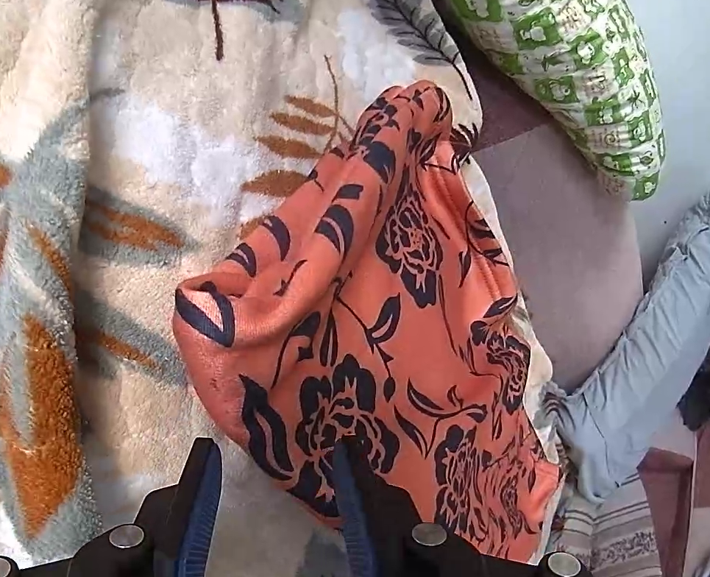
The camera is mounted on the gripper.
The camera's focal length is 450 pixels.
The range from the camera to the spot at pixel 291,361 is 6.4 inches.
Seen from the camera, of the spot at pixel 541,576 and the spot at pixel 31,497 the further one is the spot at pixel 31,497.
Relative to the camera, the spot at pixel 206,422 sits at a depth of 6.5 inches.
